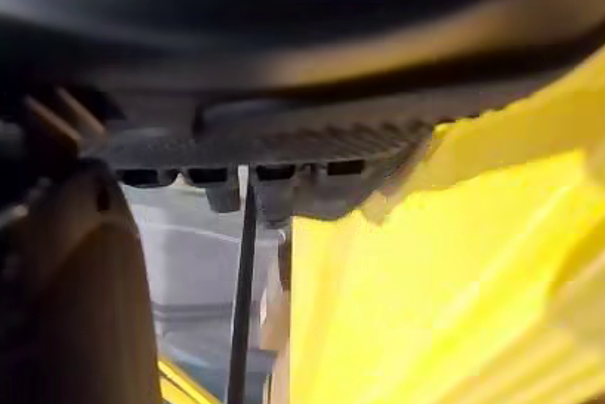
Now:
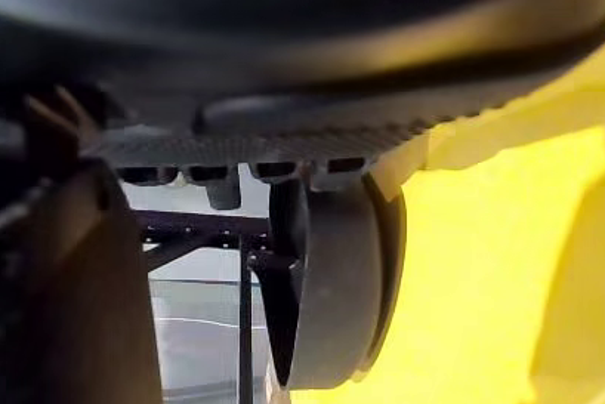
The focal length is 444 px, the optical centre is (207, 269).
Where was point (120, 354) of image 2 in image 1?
on the gripper
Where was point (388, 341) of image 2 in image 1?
hidden
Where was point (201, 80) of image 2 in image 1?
on the gripper
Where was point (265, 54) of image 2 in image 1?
on the gripper
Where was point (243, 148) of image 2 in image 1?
on the gripper
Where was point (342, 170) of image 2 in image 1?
on the gripper
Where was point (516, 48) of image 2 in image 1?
on the gripper
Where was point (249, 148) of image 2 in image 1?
on the gripper
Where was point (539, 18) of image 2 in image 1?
on the gripper
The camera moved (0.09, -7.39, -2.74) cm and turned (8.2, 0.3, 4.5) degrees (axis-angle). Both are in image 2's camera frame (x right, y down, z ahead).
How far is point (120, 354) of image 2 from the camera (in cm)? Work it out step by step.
Same point in image 1: it moves with the camera, so can't triangulate
Depth by eye ≈ 6.0 cm
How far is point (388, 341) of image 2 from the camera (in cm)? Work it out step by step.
Same point in image 1: hidden, so can't triangulate
Depth by eye ≈ 19.2 cm
